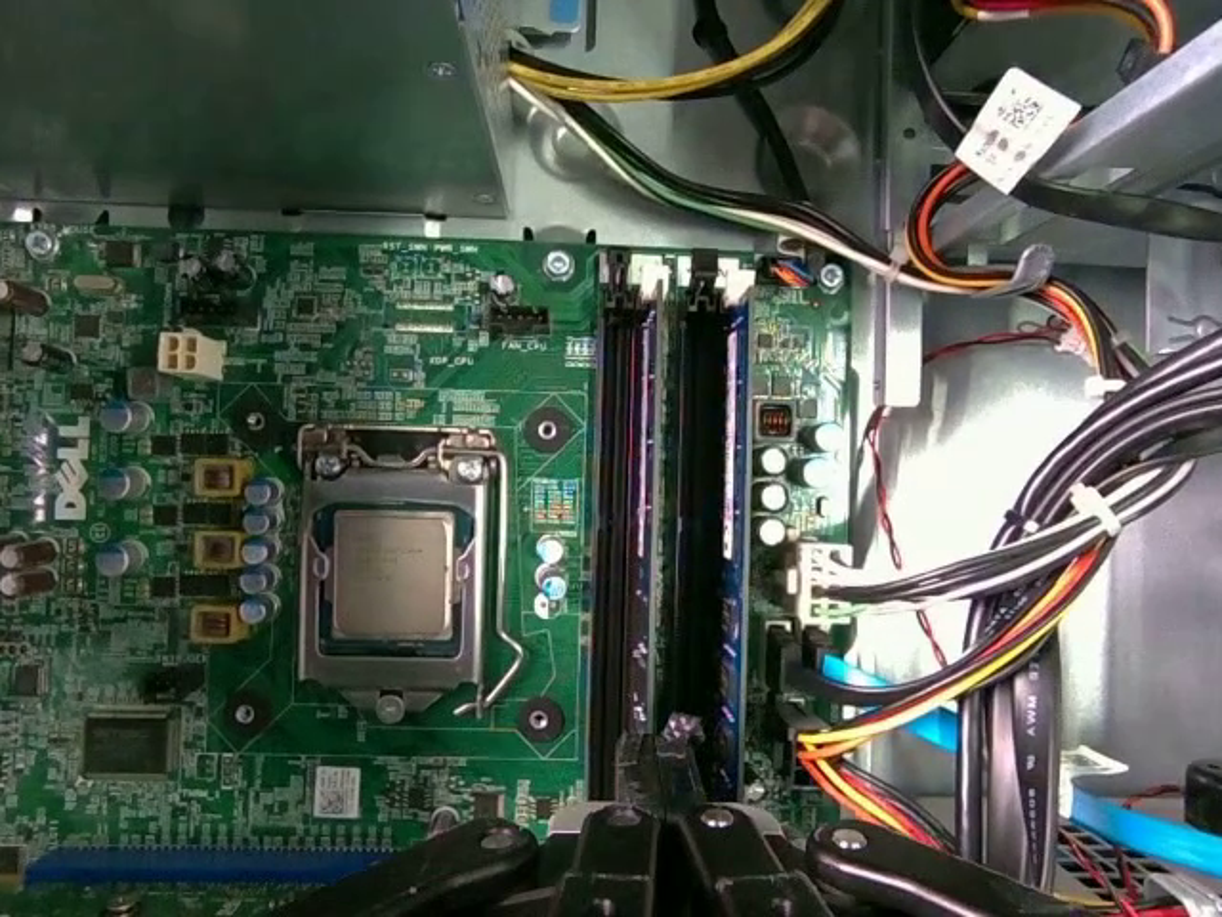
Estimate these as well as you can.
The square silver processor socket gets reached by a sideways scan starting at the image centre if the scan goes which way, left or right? left
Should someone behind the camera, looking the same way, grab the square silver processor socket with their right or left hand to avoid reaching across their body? left
